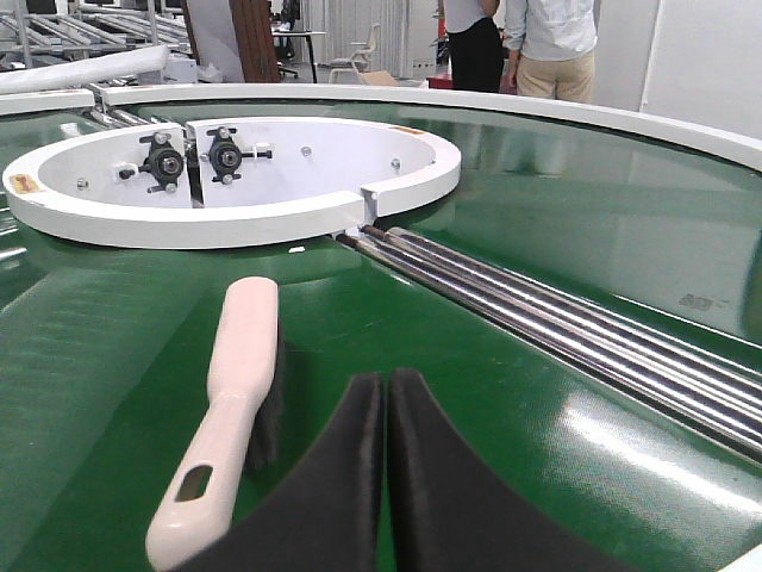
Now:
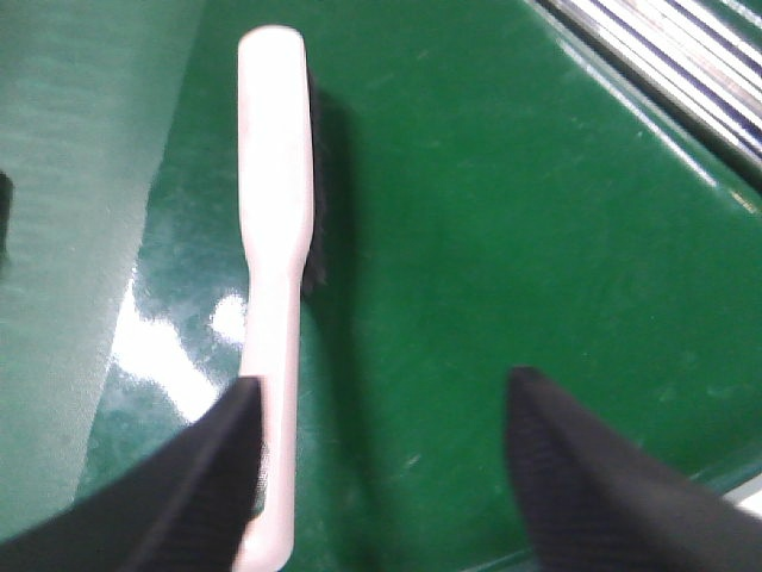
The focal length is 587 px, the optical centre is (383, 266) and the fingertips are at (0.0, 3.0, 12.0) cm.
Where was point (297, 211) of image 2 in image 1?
[259, 364]
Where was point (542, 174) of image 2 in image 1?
[473, 390]
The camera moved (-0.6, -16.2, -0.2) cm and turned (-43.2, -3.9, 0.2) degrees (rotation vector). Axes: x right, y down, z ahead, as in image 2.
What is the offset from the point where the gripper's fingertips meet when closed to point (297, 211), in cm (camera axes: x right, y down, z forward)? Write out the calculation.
Match in image 1: (259, 364)
Lens distortion: small
With the camera's turn undone = (259, 364) rotated by (43.2, 3.9, -0.2) degrees = (283, -123)
Disparity in y = -123 - 211 = -334 px
Pixels from centre = -123 - 266 = -389 px
Depth = (focal length * move down - pixels from centre * move ahead) / disparity = (587 * (-16.2) - (-389) * (-0.2)) / (-334) = (-9509.4 - 77.8) / (-334) = -9587.2 / (-334) = 28.7 cm
Right of the camera = (x - centre x) * depth / focal length = (297 - 383) * 28.7 / 587 = -4.2 cm
Down from the camera = (y - centre y) * depth / focal length = (211 - 266) * 28.7 / 587 = -2.7 cm
From the fingertips = (right, down, depth) - fingertips = (-4.2, -2.7, 28.7) - (0.0, 3.0, 12.0) = (-4.2, -5.7, 16.7) cm
Between the fingers? no
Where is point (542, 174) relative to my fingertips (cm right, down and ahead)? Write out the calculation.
Match in image 1: (473, 390)
Lens distortion: small
With the camera's turn undone = (473, 390) rotated by (43.2, 3.9, -0.2) degrees = (532, -93)
Disparity in y = -93 - 174 = -267 px
Pixels from centre = -93 - 266 = -359 px
Depth = (focal length * move down - pixels from centre * move ahead) / disparity = (587 * (-16.2) - (-359) * (-0.2)) / (-267) = (-9509.4 - 71.8) / (-267) = -9581.2 / (-267) = 35.9 cm
Right of the camera = (x - centre x) * depth / focal length = (542 - 383) * 35.9 / 587 = 9.7 cm
Down from the camera = (y - centre y) * depth / focal length = (174 - 266) * 35.9 / 587 = -5.6 cm
From the fingertips = (right, down, depth) - fingertips = (9.7, -5.6, 35.9) - (0.0, 3.0, 12.0) = (9.7, -8.6, 23.9) cm
Between the fingers? no
